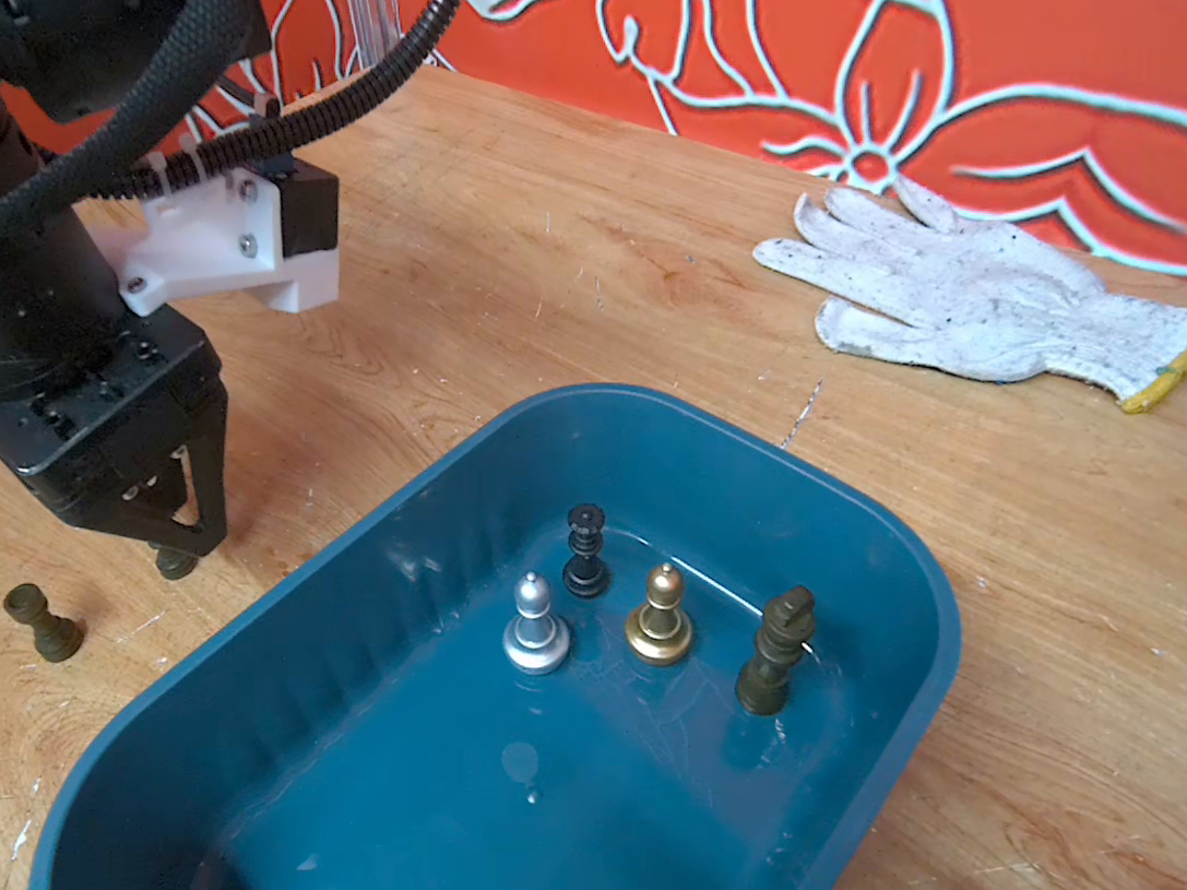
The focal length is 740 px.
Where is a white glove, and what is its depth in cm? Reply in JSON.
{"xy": [995, 307], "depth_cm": 37.8}
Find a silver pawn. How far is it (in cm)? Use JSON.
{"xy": [536, 635], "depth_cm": 27.5}
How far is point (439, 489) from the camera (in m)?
0.268
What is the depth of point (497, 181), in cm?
54.7
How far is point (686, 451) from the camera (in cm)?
27.8
